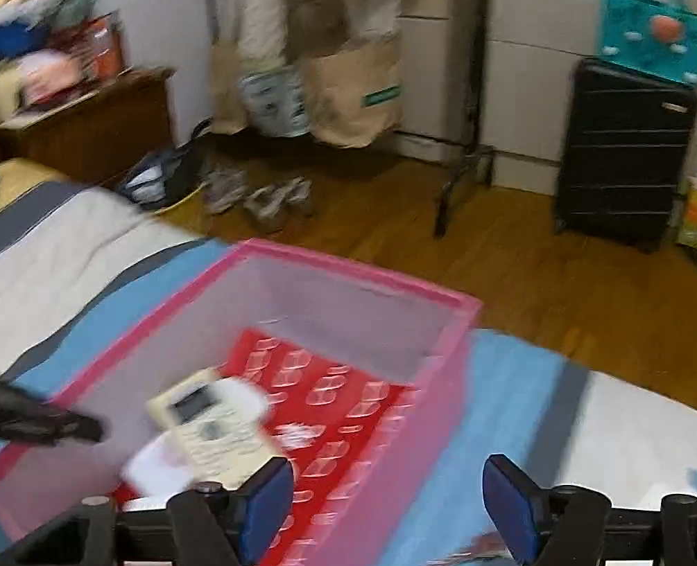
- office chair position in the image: Office chair not visible.
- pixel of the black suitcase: (623, 149)
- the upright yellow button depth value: Upright yellow button not found.
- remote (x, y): (213, 426)
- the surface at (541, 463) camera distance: 35cm.
